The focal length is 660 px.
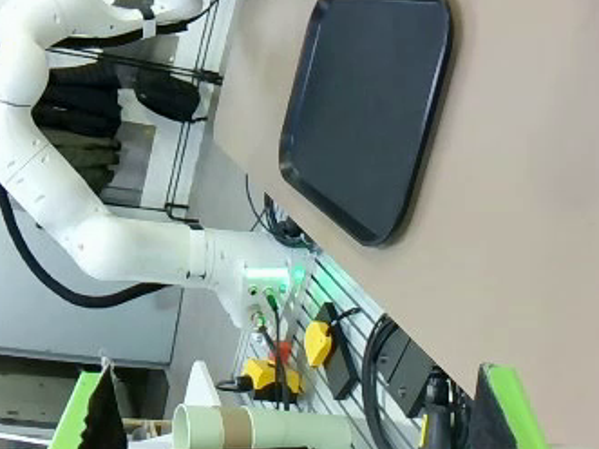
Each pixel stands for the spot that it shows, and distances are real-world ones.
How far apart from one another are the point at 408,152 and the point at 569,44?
8.48 inches

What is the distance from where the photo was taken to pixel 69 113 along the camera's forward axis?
3.93 m

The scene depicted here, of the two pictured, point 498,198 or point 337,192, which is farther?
point 337,192

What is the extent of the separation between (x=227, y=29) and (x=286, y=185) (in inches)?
150.44

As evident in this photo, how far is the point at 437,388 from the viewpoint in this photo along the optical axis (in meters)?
0.73

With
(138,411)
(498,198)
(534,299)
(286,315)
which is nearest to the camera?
(534,299)

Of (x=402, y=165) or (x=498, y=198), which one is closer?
(x=498, y=198)

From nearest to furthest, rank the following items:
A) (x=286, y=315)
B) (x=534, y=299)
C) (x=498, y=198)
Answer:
(x=534, y=299) < (x=498, y=198) < (x=286, y=315)

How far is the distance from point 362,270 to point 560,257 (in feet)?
0.90

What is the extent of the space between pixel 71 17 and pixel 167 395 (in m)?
4.16

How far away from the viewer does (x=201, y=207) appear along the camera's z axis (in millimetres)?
4522

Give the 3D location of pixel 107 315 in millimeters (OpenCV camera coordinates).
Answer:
(-1362, 657, 4523)

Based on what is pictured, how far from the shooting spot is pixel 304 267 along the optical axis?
112.8 centimetres

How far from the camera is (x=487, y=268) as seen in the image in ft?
1.65

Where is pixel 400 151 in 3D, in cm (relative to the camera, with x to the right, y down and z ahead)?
(9.9, -7.1, 63.4)

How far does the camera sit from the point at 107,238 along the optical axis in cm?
101.6

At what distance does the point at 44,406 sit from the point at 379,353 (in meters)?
5.08

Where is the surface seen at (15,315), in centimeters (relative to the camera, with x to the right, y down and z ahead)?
(-198.2, 65.1, 428.2)

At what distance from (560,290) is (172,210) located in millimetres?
4425

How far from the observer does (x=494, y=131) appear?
0.51 metres

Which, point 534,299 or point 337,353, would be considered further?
point 337,353

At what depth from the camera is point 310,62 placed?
86.4 cm

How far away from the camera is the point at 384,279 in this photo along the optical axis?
0.64m
